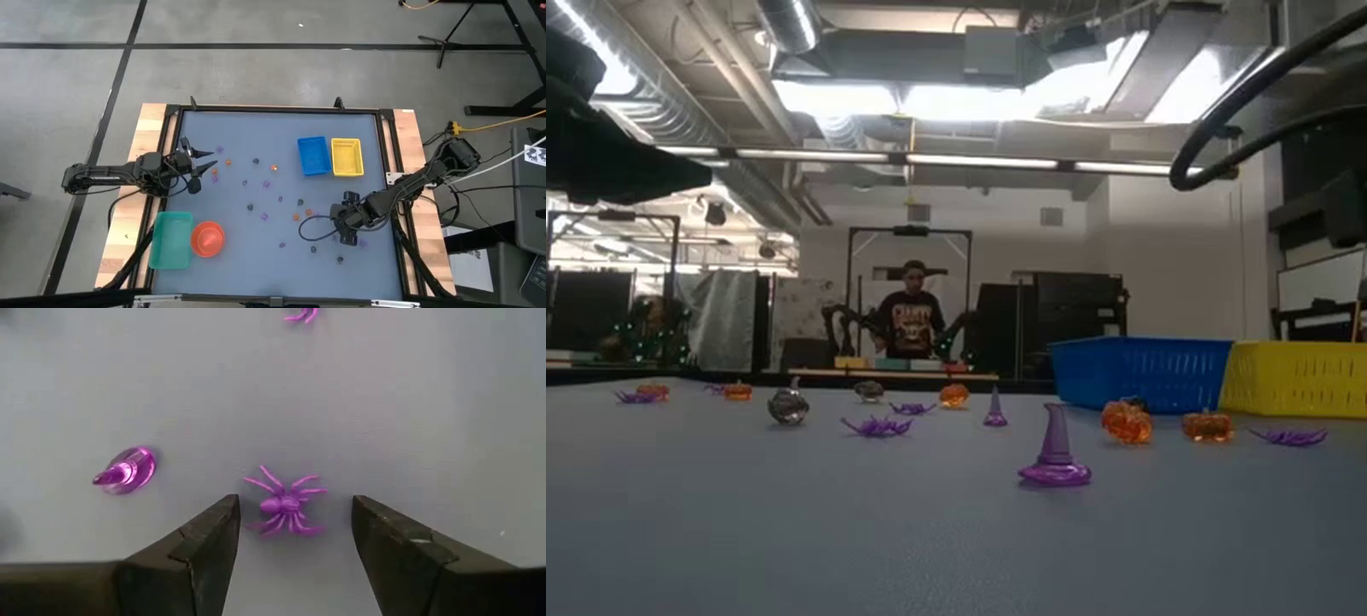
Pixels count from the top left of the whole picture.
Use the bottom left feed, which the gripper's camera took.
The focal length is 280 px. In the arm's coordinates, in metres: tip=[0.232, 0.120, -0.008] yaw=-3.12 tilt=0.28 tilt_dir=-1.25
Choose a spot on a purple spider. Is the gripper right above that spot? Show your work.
Purple spider: at (283, 503)
Going straight down, the gripper lands at: (297, 508)
Offset right in the picture ≈ -0.005 m
Offset up in the picture ≈ 0.003 m
Picture right, in the arm's axes = (cos(yaw), sin(yaw)) = (cos(-3.12), sin(-3.12)) = (-1.000, -0.022)
Picture up, in the arm's axes = (-sin(yaw), cos(yaw)) = (0.022, -1.000)
Move = offset right * picture right + offset up * picture up = -0.005 * (-1.000, -0.022) + 0.003 * (0.022, -1.000) = (0.005, -0.003) m
Goal = tip + move = (0.232, 0.120) + (0.005, -0.003) = (0.237, 0.117) m
Distance to move = sqrt(0.005^2 + (-0.003)^2) = 0.006 m
Lined up (within 0.02 m)? 0.006 < 0.02, so yes
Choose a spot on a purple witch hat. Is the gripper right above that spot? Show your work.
Purple witch hat: at (125, 469)
Going straight down, the gripper lands at: (297, 508)
Offset right in the picture ≈ -0.064 m
Offset up in the picture ≈ 0.016 m
Picture right, in the arm's axes = (cos(yaw), sin(yaw)) = (cos(-3.12), sin(-3.12)) = (-1.000, -0.022)
Picture up, in the arm's axes = (-sin(yaw), cos(yaw)) = (0.022, -1.000)
Move = offset right * picture right + offset up * picture up = -0.064 * (-1.000, -0.022) + 0.016 * (0.022, -1.000) = (0.064, -0.015) m
Goal = tip + move = (0.232, 0.120) + (0.064, -0.015) = (0.296, 0.105) m
Distance to move = sqrt(0.064^2 + (-0.015)^2) = 0.066 m
Lined up (within 0.02 m)? 0.066 >= 0.02, so no
